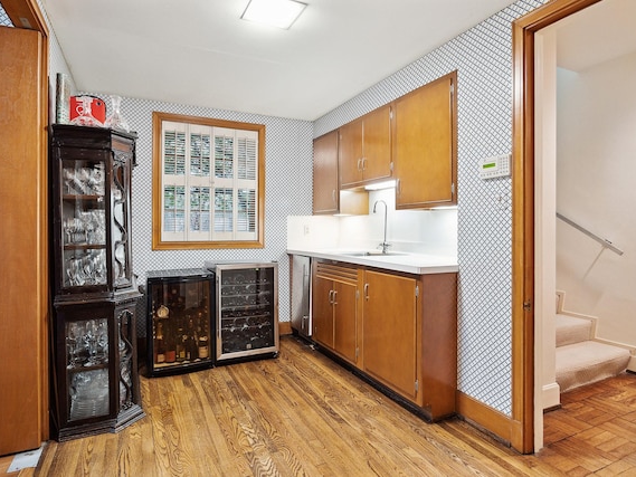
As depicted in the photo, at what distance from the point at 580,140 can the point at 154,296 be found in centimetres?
391

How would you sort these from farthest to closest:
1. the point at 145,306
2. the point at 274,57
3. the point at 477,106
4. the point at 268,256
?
the point at 268,256, the point at 145,306, the point at 274,57, the point at 477,106

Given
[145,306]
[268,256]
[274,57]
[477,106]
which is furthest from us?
[268,256]

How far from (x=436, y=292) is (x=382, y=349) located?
2.00ft

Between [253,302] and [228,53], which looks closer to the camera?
[228,53]

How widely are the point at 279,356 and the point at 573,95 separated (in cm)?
354

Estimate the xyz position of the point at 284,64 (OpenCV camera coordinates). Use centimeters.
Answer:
(-25, -129, 290)

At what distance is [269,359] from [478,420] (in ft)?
6.05

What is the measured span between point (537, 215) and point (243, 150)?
2885 millimetres

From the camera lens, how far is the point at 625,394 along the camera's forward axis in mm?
2793

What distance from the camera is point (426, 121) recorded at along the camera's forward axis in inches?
108

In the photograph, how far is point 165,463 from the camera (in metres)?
1.96

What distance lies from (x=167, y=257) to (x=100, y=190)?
149 centimetres

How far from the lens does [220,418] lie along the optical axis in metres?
2.44

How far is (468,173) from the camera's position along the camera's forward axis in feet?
7.98

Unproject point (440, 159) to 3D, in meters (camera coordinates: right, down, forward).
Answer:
(0.81, -0.52, 2.62)

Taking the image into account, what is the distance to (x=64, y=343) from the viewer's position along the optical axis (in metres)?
2.20

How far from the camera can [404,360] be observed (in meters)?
2.54

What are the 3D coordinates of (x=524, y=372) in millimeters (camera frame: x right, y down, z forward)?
(1077, 700, 2079)

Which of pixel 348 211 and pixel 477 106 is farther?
pixel 348 211

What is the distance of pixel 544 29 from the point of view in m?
2.05

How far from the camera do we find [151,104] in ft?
12.1

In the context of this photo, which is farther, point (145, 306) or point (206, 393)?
point (145, 306)
